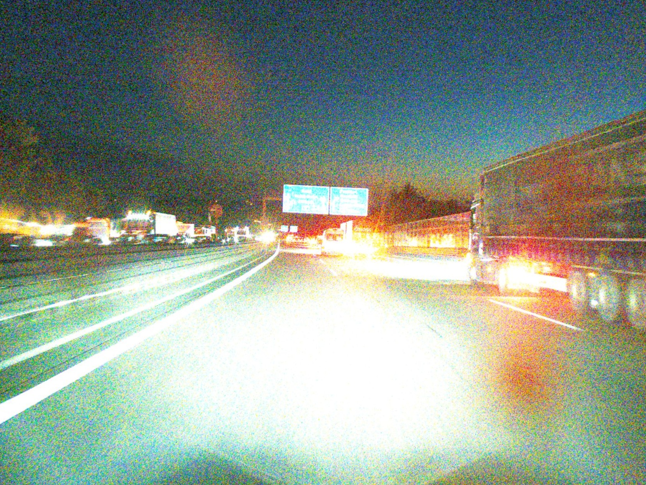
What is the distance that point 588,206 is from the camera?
14.3m

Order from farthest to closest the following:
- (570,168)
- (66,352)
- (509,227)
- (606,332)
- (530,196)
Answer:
(509,227) → (530,196) → (570,168) → (606,332) → (66,352)

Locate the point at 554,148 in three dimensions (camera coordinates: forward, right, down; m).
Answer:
(16.25, 5.64, -2.18)

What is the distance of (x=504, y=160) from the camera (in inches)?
808

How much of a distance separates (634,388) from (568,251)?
8760 mm

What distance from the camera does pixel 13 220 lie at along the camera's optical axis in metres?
35.5

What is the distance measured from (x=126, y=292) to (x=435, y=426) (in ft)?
38.7

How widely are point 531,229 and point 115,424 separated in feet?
47.1

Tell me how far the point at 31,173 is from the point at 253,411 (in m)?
72.6

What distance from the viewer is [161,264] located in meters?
18.2

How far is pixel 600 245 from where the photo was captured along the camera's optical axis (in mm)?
13676

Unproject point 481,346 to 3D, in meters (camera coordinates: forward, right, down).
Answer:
(9.89, 2.35, 1.47)

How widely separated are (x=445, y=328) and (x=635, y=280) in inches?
148

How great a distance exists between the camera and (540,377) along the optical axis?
764 cm

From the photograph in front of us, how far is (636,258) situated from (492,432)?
813cm

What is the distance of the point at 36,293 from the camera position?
398 inches

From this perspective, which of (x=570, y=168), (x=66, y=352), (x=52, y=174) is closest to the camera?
(x=66, y=352)

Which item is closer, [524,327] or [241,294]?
[524,327]

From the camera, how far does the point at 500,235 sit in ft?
67.8

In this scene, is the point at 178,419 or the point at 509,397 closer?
the point at 178,419

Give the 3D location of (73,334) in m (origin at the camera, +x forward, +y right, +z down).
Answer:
(10.18, -3.70, 1.30)

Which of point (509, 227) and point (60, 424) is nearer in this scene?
point (60, 424)

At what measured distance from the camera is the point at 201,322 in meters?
12.6
